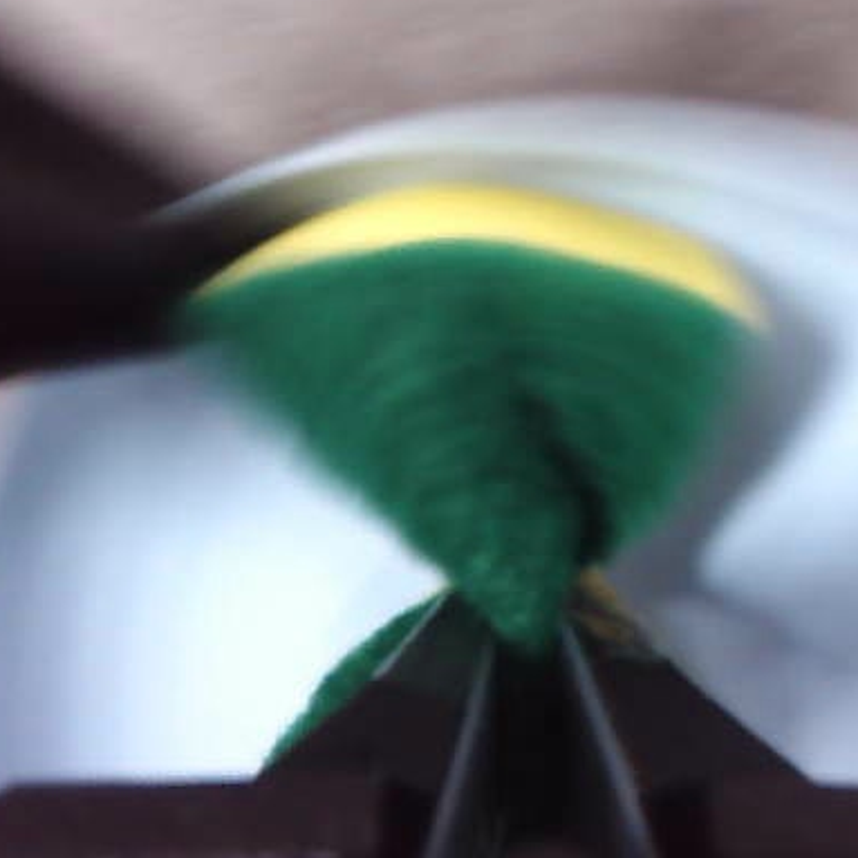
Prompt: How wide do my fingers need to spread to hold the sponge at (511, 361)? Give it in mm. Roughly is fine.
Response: 66 millimetres

